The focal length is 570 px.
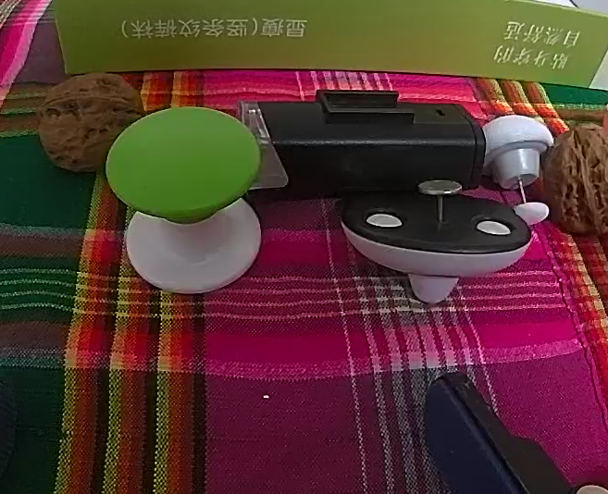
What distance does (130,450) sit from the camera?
10.7 centimetres

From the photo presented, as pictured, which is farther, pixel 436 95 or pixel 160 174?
pixel 436 95

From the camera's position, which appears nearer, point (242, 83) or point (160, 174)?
point (160, 174)

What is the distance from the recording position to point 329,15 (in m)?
0.174

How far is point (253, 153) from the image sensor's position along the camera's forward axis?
120 millimetres

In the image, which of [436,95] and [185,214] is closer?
[185,214]

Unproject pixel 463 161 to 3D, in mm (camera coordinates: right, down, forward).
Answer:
(43, -22, 148)

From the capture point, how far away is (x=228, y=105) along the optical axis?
0.174m

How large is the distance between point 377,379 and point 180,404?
0.141 feet

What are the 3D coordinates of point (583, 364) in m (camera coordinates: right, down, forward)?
(0.072, 0.030, 0.131)

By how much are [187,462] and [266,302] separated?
0.137ft

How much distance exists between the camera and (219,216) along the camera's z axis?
0.421ft

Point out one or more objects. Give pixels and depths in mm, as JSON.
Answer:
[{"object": "green-capped knob", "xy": [183, 160], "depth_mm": 117}]

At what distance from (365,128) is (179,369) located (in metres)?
0.075

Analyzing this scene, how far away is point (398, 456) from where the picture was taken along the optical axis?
11.3cm

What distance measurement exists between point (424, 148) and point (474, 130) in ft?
0.057

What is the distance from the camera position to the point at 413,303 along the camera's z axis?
13.6 cm

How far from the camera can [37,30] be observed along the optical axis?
193 millimetres
